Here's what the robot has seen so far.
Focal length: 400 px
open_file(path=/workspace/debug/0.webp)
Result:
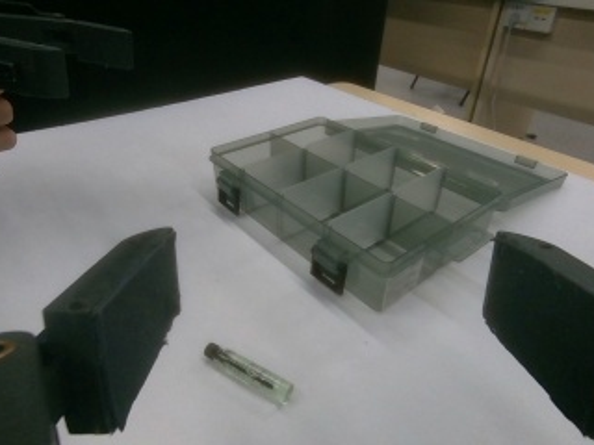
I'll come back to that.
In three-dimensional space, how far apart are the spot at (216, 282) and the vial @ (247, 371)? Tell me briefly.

Looks like 3.0 in.

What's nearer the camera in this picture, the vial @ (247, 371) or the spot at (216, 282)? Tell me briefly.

The vial @ (247, 371) is nearer the lens.

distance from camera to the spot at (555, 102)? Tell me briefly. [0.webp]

Looks like 58.9 in.

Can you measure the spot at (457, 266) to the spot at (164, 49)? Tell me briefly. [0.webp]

It comes to 34.4 in.

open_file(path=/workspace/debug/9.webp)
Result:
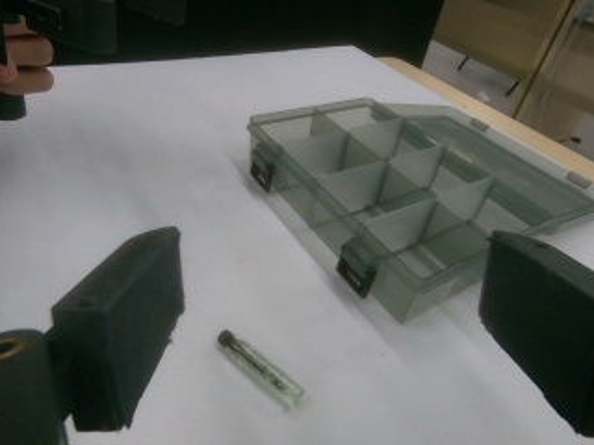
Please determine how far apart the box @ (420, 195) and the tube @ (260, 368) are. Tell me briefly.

I'd say 6.2 in.

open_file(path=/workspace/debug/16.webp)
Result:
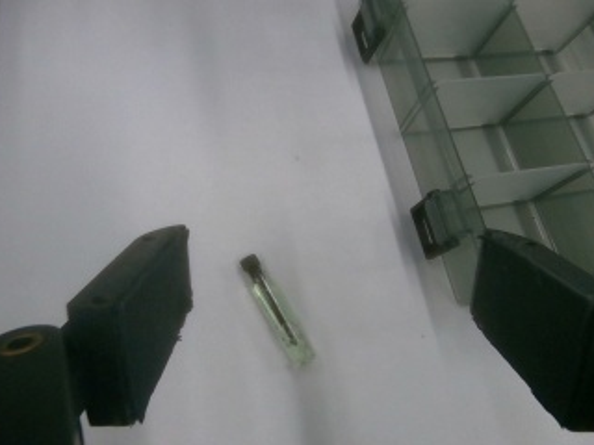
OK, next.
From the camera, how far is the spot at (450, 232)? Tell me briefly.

That's 6.9 in.

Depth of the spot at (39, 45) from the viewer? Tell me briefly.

I'd estimate 8.1 in.

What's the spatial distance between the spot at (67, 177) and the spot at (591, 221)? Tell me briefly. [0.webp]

18.7 in or so.

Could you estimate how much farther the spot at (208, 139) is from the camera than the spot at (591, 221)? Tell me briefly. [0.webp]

4.8 in more distance.

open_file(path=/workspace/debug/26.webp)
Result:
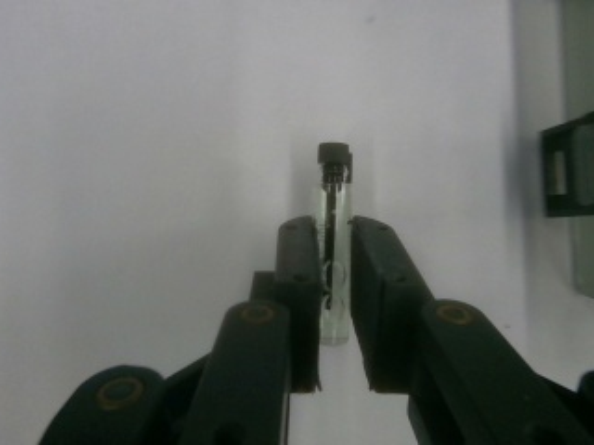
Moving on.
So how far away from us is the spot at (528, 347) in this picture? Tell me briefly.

The depth is 5.0 in.

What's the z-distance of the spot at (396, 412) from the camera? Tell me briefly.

Approximately 4.9 in.

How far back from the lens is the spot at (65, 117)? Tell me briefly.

I'd estimate 4.8 in.

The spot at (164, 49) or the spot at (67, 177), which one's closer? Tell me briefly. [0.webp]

It's the spot at (67, 177).

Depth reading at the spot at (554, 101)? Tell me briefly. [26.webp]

Its depth is about 5.1 in.

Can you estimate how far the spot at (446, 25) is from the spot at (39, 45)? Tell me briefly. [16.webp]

It's about 8.4 in.

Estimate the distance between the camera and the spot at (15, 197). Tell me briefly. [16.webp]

I'd estimate 7.0 in.

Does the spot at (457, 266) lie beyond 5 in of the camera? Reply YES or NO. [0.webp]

YES

